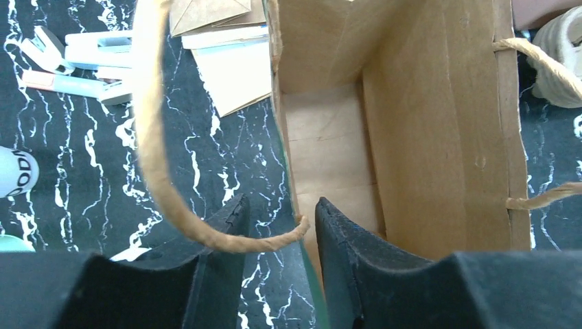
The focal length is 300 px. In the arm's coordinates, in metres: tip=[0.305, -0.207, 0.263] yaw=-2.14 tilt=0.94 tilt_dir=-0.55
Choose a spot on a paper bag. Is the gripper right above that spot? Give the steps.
Paper bag: at (362, 131)
Where the gripper would land: (288, 193)
Error right in the image ≈ 0.096 m
Error up in the image ≈ 0.079 m
Image right, in the arm's axes = (cos(yaw), sin(yaw)) = (cos(-2.14), sin(-2.14)) = (-0.539, -0.842)
Image up, in the arm's axes = (-sin(yaw), cos(yaw)) = (0.842, -0.539)
Move = error right × image right + error up × image up = 0.096 × (-0.539, -0.842) + 0.079 × (0.842, -0.539) = (0.015, -0.123) m
New position = tip + move = (0.305, -0.207) + (0.015, -0.123) = (0.320, -0.330) m
Length of the move = √(0.015² + (-0.123)²) = 0.124 m
Lined up (within 0.02 m)? 0.124 ≥ 0.02, so no
